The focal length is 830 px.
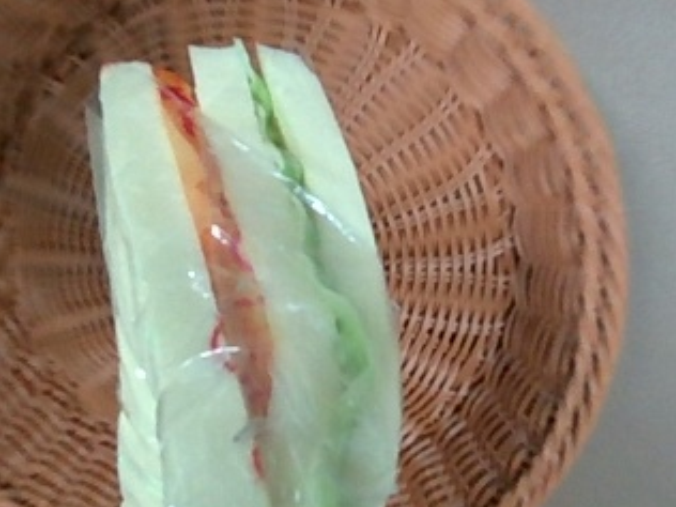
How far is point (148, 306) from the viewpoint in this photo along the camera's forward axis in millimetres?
127

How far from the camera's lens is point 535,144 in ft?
0.94

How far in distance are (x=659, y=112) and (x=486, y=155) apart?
69 millimetres

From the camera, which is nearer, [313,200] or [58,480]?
[313,200]

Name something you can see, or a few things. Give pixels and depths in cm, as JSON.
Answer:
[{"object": "round reddish-brown wicker basket", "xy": [482, 259], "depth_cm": 32.8}, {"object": "sandwich", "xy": [244, 366], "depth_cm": 12.3}]

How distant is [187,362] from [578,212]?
0.19 m

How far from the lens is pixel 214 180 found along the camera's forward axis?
137mm

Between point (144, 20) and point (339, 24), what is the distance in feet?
0.25

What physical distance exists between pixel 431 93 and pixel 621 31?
75 mm

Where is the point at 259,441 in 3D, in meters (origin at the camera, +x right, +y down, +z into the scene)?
(-0.011, 0.027, 0.119)

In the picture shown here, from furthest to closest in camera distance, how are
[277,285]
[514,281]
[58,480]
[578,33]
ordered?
[58,480]
[514,281]
[578,33]
[277,285]

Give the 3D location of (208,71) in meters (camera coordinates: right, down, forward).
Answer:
(-0.023, -0.033, 0.151)

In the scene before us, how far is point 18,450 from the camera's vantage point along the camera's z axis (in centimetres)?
35.9

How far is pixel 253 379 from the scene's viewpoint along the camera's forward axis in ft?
0.40

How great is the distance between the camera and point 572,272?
0.29 metres

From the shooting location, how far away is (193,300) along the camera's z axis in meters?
0.13

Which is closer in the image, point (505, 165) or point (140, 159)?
point (140, 159)

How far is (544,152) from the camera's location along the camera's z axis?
0.928ft
